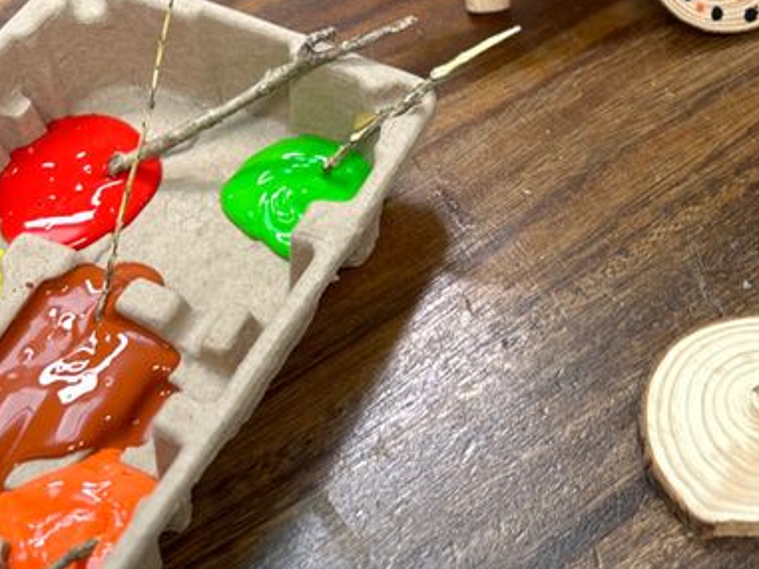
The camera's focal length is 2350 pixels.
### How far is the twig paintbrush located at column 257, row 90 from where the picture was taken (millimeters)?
about 633mm

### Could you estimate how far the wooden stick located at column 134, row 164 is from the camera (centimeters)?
about 63.7cm

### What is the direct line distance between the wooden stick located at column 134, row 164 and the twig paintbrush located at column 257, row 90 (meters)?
about 0.039m

